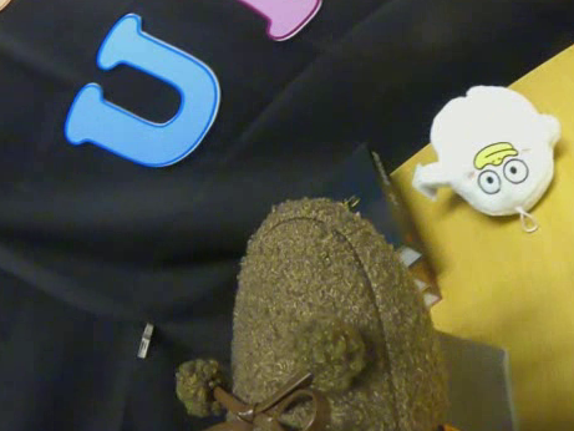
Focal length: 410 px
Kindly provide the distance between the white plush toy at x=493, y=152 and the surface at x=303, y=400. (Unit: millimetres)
roughly 418 mm
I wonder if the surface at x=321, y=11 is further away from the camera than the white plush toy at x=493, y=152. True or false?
true
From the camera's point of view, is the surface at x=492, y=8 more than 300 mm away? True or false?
true
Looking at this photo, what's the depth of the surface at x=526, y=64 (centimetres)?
Roughly 65 cm from the viewpoint.
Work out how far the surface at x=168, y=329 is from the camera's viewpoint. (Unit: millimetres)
Around 1228 mm.
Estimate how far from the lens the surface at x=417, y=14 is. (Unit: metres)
The surface at x=417, y=14 sits about 0.63 m away.
